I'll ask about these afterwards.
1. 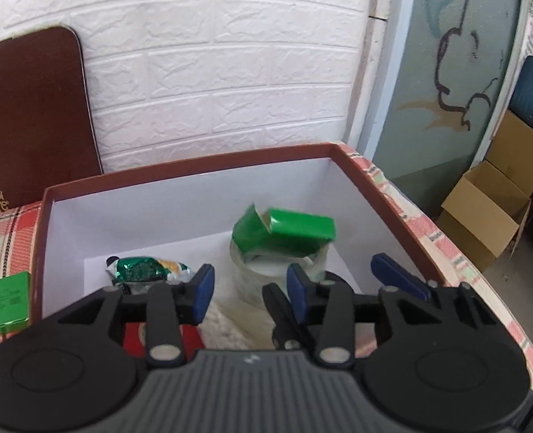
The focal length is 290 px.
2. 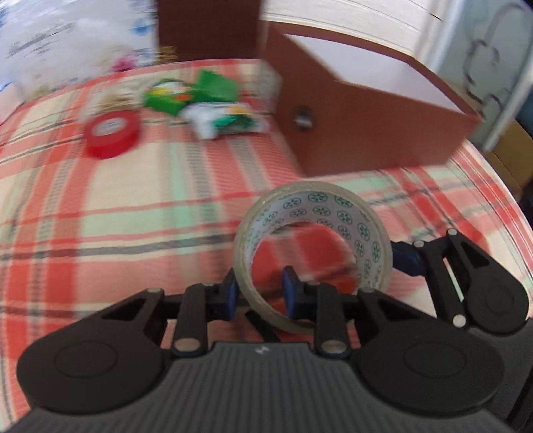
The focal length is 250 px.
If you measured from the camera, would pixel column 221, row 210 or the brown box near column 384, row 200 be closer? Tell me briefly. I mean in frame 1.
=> The brown box near column 384, row 200, I think.
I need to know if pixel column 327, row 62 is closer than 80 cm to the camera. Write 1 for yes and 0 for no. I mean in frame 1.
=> 1
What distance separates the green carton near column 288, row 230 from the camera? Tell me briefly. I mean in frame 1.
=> Depth: 21.5 cm.
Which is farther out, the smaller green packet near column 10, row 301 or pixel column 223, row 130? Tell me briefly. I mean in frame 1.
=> It would be pixel column 223, row 130.
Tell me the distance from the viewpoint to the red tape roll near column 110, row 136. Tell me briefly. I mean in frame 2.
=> Approximately 21.8 cm.
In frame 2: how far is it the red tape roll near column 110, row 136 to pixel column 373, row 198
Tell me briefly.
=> Best guess: 27.9 cm.
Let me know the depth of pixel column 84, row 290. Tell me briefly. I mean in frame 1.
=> Close to 23.8 cm.
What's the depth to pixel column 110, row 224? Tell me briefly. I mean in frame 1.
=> Roughly 23.8 cm from the viewpoint.
